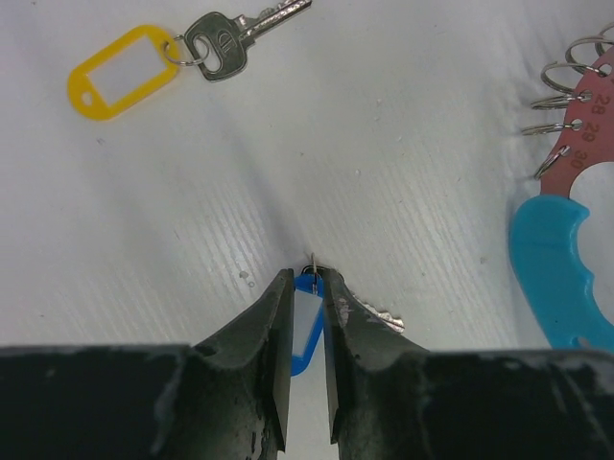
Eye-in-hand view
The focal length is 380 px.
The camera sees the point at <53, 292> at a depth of 160 mm.
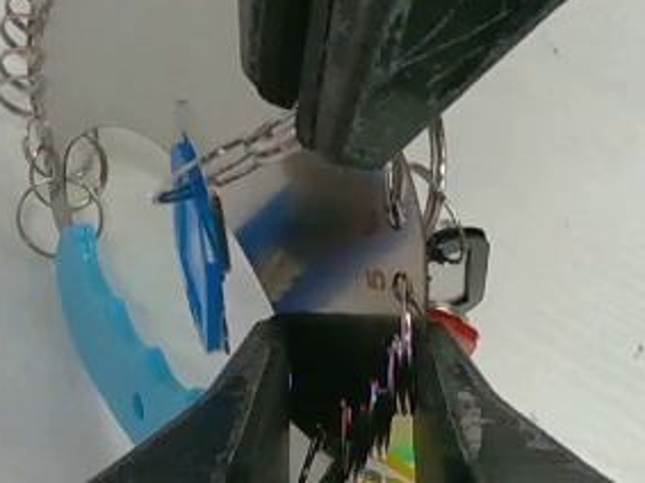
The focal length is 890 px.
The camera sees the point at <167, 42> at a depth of 169 mm.
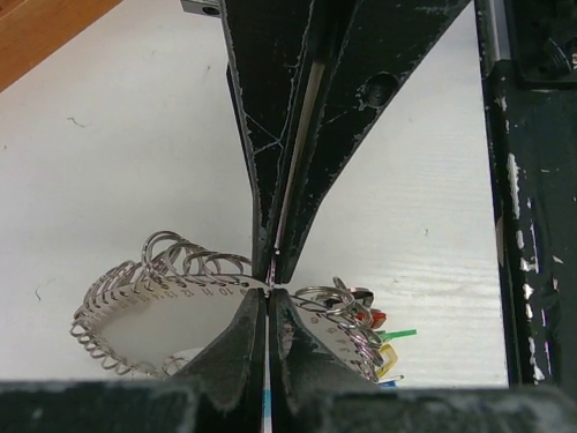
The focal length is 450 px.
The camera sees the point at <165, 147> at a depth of 334 mm.
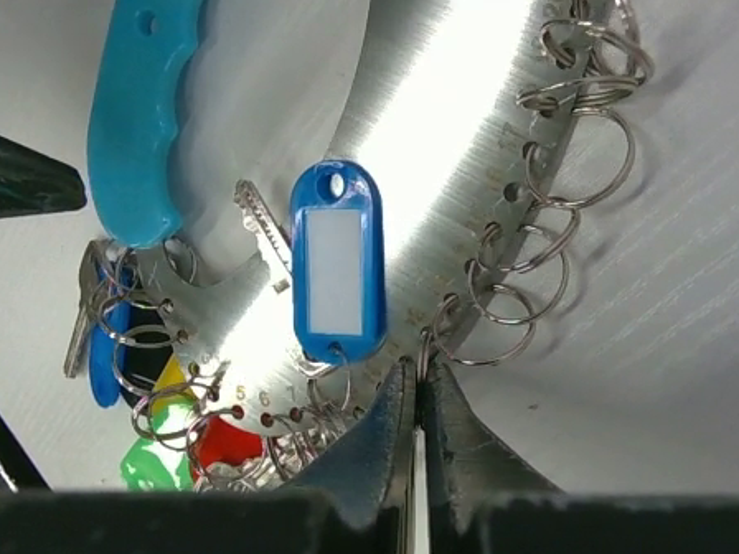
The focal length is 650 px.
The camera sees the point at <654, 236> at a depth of 128 mm.
